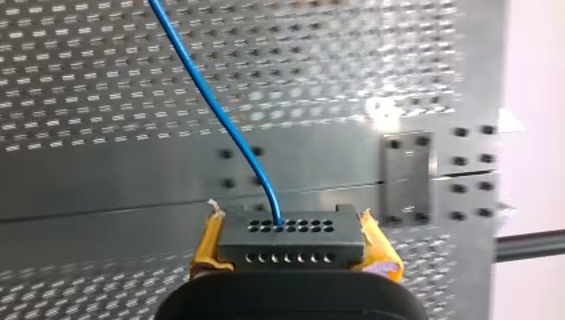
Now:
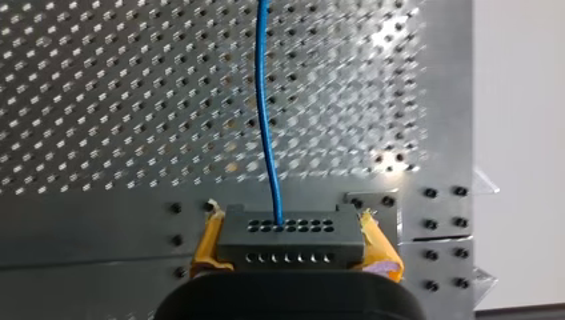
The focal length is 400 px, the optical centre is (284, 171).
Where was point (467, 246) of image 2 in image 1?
[492, 179]
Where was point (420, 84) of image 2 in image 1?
[456, 29]
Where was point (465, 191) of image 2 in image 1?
[493, 130]
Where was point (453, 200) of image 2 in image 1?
[482, 138]
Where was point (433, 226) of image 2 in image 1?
[463, 162]
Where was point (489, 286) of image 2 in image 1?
[508, 215]
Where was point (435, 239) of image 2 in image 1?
[463, 174]
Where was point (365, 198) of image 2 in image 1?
[402, 139]
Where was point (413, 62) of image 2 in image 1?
[451, 7]
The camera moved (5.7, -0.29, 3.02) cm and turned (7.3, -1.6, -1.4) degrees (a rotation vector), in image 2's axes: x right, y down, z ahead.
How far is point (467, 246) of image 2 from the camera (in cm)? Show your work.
In image 1: (492, 179)
Lens distortion: small
With the camera's turn undone = (492, 179) rotated by (-7.3, 1.6, 1.4) degrees = (508, 236)
Disparity in x = 508 - 467 = 41 px
Pixels from centre = 508 - 284 = 224 px
Depth = (focal length × move right - pixels from centre × move ahead) / disparity = (400 × 5.7 - 224 × 3.02) / 41 = (2280 - 676.48) / 41 = 1603.52 / 41 = 39.1 cm
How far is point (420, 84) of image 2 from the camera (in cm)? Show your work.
In image 1: (456, 29)
Lens distortion: small
With the camera's turn undone = (456, 29) rotated by (-7.3, 1.6, 1.4) degrees = (466, 87)
Disparity in x = 466 - 420 = 46 px
Pixels from centre = 466 - 284 = 182 px
Depth = (focal length × move right - pixels from centre × move ahead) / disparity = (400 × 5.7 - 182 × 3.02) / 46 = (2280 - 549.64) / 46 = 1730.36 / 46 = 37.6 cm
